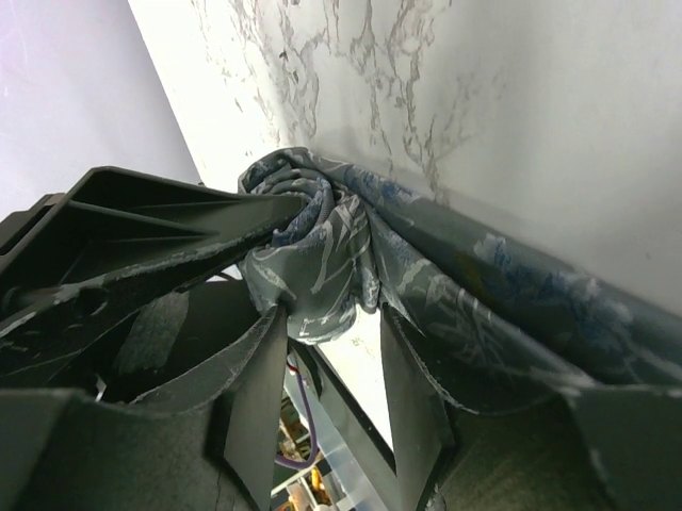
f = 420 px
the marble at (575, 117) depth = 2.6 in
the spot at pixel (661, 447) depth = 1.2 in
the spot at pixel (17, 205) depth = 22.1 in
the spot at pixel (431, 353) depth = 3.8 in
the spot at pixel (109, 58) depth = 20.6 in
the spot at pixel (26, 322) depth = 3.9 in
